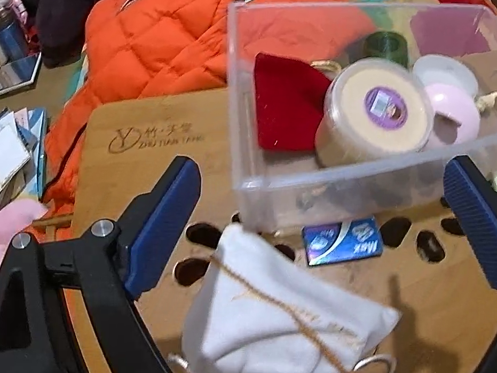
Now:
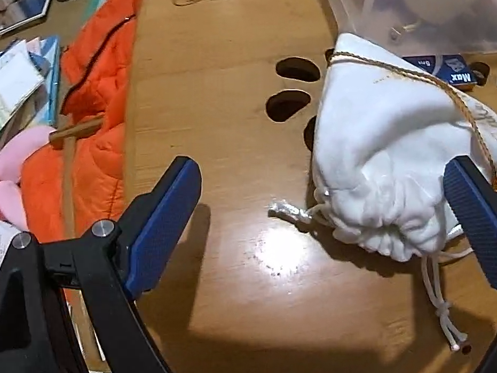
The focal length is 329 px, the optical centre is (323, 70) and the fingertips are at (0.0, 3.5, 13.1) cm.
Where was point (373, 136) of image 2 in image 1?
[220, 347]
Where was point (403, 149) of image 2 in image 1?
[259, 349]
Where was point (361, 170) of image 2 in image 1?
[214, 365]
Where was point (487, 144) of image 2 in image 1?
[337, 355]
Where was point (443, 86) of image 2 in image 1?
[291, 311]
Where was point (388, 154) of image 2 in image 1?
[245, 351]
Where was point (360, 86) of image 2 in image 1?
[220, 299]
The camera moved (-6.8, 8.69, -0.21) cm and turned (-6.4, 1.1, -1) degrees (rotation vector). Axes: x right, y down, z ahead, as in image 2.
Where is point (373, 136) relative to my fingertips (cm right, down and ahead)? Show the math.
Match in image 1: (220, 347)
Lens distortion: too large to triangulate
Estimated depth ≈ 11.6 cm
Right of the camera = (x − centre x) × depth ÷ focal length = (373 − 323) × 11.6 ÷ 329 = 1.8 cm
Down from the camera = (y − centre y) × depth ÷ focal length = (136 − 70) × 11.6 ÷ 329 = 2.3 cm
Offset = (right, down, depth) − fingertips = (1.8, 2.3, 11.6) − (0.0, 3.5, 13.1) = (1.8, -1.2, -1.5) cm
Would closing now pinch that exact spot? maybe
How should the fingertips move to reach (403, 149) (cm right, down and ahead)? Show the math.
Match in image 1: (259, 349)
Lens distortion: too large to triangulate
Estimated depth ≈ 12.0 cm
Right of the camera ≈ 3.1 cm
Down from the camera ≈ 3.0 cm
Offset = (right, down, depth) − fingertips = (3.1, 3.0, 12.0) − (0.0, 3.5, 13.1) = (3.1, -0.5, -1.1) cm
Would closing now pinch that exact spot? maybe
